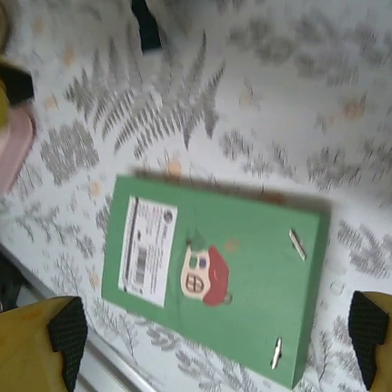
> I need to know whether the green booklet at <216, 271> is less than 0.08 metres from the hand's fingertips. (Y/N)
N
